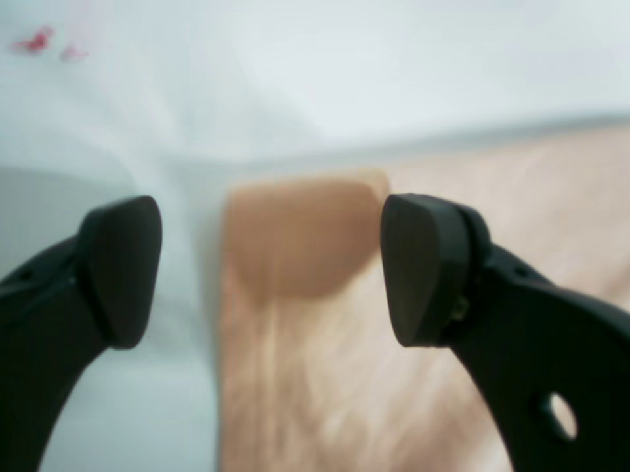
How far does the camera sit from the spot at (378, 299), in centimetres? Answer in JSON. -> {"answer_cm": 15.3}
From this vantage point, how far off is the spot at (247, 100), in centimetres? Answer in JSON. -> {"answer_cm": 14.9}
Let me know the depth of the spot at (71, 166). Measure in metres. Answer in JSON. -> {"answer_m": 0.140}
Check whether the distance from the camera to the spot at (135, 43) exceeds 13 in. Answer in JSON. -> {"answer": false}
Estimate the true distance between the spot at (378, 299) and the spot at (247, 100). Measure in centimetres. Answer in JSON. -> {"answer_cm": 10.1}
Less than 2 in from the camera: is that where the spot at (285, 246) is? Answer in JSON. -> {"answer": false}
